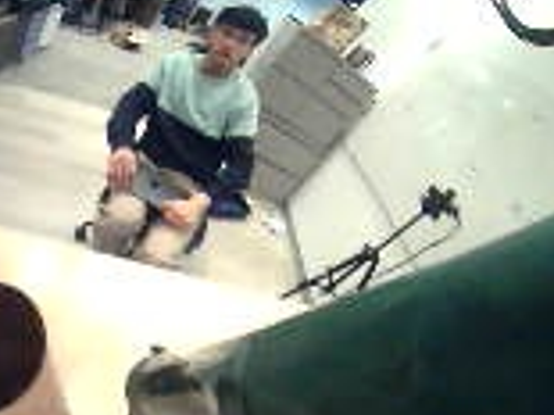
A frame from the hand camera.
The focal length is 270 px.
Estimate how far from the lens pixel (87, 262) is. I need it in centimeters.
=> Measured from the camera, pixel (87, 262) is 47.5 centimeters away.
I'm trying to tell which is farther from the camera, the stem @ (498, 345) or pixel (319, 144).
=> Of the two, the stem @ (498, 345) and pixel (319, 144), the farther is pixel (319, 144).
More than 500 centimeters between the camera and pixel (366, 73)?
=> nope
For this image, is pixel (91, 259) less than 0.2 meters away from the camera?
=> nope
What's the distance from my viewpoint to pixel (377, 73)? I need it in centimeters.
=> Pixel (377, 73) appears at a camera distance of 240.5 centimeters.
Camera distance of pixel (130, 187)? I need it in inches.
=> Relative to the camera, pixel (130, 187) sits at a depth of 30.8 inches.
